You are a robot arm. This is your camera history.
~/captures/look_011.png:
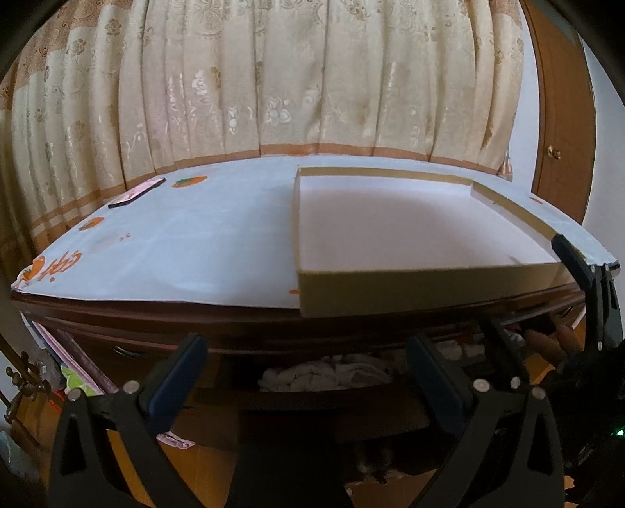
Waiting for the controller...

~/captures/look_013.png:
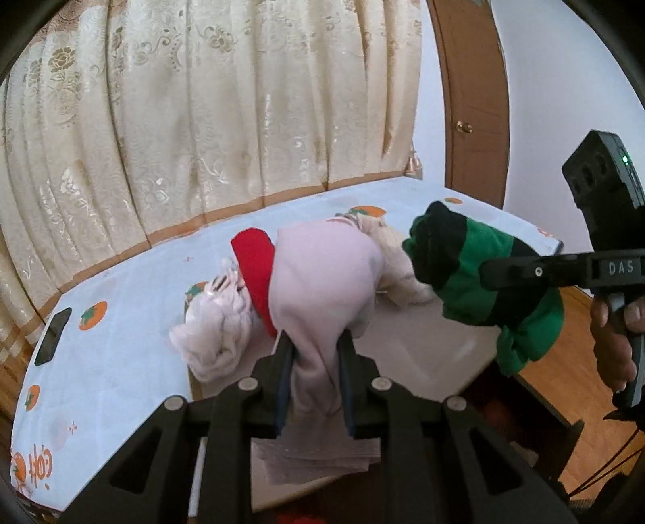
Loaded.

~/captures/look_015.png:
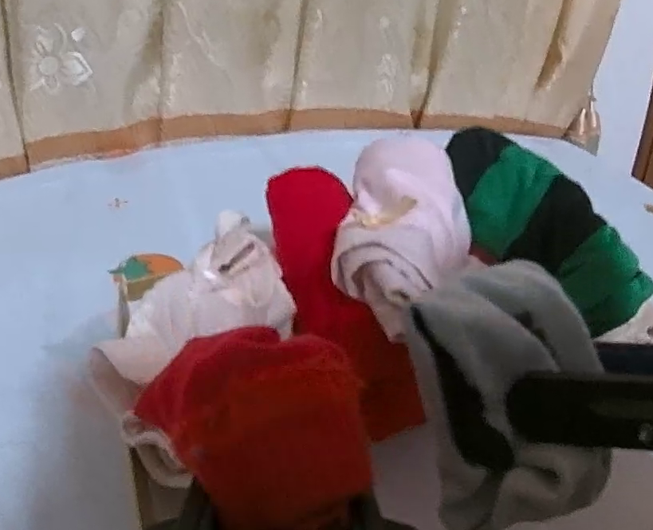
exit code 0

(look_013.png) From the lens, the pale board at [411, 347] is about 0.235 m away.
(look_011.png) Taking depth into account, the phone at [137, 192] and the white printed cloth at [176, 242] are 0.339 m apart.
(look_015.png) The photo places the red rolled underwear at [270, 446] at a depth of 0.094 m.
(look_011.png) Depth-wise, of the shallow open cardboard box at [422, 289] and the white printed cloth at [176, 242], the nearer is the shallow open cardboard box.
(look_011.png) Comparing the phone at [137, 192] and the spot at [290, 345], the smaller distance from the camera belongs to the spot at [290, 345].
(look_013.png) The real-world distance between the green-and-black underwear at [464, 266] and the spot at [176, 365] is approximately 0.295 m.
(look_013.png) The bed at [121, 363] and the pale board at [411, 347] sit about 0.362 m from each other.
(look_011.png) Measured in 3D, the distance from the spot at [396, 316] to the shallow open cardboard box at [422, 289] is 0.024 m.
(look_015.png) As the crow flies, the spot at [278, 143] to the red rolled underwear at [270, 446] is 0.521 m.
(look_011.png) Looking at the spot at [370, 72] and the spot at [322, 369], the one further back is the spot at [370, 72].
